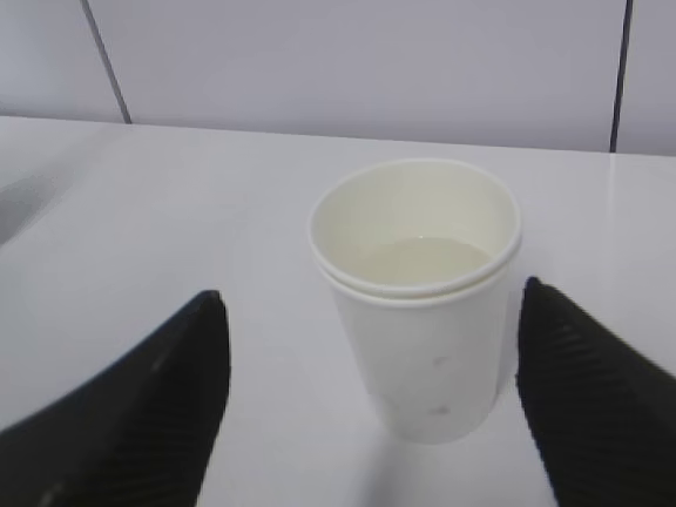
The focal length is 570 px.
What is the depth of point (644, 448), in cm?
7.1
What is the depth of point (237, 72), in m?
0.458
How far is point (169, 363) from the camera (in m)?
0.090
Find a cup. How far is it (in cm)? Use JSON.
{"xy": [416, 237], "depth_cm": 23.6}
